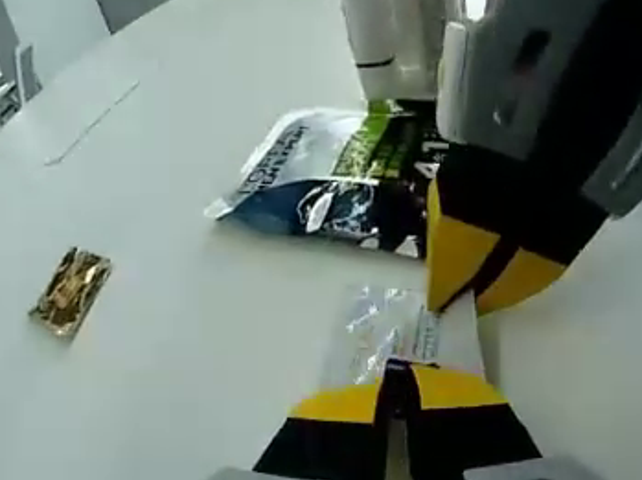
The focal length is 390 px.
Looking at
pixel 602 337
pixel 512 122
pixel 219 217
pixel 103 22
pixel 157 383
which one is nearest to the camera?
pixel 512 122

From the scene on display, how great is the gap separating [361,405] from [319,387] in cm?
5.0

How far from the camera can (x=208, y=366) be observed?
6.21 inches

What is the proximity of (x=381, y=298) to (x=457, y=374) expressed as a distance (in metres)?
0.058

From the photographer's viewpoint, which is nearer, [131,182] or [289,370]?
[289,370]

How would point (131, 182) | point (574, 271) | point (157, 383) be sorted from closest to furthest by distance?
point (574, 271)
point (157, 383)
point (131, 182)

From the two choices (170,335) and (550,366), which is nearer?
(550,366)

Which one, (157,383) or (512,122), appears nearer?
(512,122)

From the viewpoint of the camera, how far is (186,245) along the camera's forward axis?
8.28 inches

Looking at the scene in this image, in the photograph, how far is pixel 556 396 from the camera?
4.28 inches

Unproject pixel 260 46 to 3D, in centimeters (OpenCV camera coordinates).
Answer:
(-7.5, -21.4, 39.8)

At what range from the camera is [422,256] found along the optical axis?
0.527 ft

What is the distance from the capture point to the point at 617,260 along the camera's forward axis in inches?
5.09

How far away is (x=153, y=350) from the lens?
0.170 metres

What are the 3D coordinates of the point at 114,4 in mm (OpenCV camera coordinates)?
(-1994, -2017, 2716)

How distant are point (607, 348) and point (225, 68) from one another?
15.97 inches

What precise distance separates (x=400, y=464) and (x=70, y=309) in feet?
0.665

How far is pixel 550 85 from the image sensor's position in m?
0.077

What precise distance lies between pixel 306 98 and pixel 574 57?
0.232 metres

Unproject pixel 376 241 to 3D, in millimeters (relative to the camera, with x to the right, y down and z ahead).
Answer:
(24, 1, 171)

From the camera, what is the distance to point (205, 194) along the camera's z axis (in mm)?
237

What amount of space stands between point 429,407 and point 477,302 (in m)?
0.053

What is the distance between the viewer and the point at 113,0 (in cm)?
269.5
